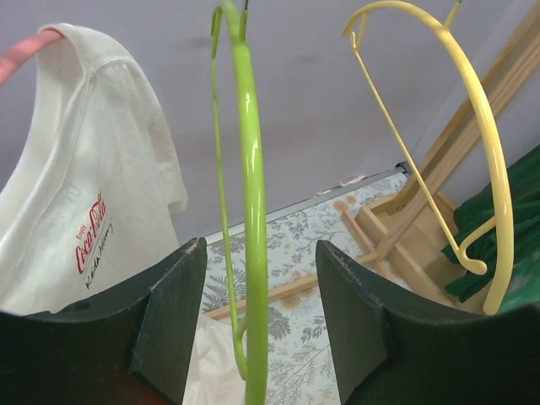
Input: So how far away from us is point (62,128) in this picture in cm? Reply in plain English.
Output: It's 21 cm away.
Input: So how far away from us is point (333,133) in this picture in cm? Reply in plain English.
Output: It's 72 cm away.
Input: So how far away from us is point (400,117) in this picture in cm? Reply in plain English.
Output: It's 79 cm away.
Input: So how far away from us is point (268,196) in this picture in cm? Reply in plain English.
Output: It's 76 cm away.
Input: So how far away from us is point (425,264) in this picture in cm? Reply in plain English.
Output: It's 74 cm away.
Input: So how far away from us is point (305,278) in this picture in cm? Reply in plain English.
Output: It's 66 cm away.
